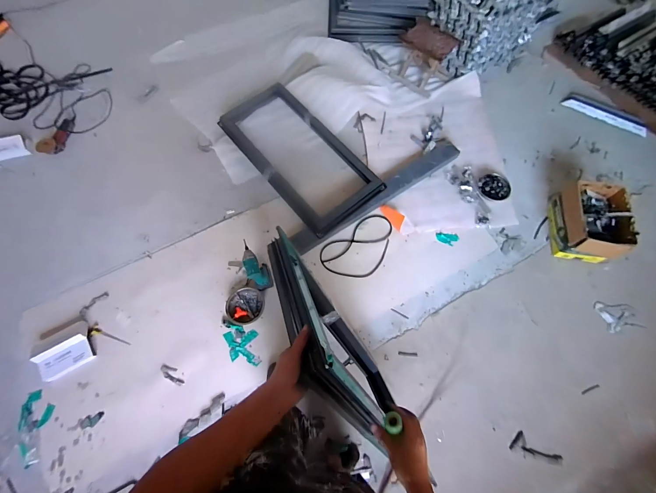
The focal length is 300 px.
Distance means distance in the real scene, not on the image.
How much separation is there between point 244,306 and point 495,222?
57.45 inches

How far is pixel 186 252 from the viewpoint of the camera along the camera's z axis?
1.60m

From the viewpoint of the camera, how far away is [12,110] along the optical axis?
77.19 inches

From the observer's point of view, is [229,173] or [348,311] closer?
[348,311]

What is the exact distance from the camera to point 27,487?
4.023 ft

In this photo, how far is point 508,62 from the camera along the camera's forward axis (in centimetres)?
221.9

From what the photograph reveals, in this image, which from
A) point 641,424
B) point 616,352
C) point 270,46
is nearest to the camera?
point 641,424

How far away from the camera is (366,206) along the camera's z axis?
5.528 ft

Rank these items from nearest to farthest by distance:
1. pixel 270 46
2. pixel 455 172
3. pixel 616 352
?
pixel 616 352
pixel 455 172
pixel 270 46

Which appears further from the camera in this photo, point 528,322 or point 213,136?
point 213,136

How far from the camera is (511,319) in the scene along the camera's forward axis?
1.51 meters

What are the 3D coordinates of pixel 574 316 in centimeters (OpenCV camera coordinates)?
(122.3, 34.8, 149.0)

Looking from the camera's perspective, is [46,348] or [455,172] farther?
[455,172]

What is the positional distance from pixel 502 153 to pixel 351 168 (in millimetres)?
1081

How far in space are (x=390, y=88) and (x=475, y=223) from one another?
3.624 feet

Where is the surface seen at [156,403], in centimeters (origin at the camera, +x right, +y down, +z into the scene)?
(-75.8, 69.6, 133.3)

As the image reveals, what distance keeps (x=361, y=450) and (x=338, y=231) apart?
3.302 feet

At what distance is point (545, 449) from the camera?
4.107 ft

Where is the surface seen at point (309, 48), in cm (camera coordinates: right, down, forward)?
(-13.9, -152.1, 230.8)

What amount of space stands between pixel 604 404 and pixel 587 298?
1.579 feet

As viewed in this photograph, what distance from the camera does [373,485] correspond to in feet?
3.93

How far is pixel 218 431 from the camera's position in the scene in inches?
16.94

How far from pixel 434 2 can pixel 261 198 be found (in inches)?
72.87
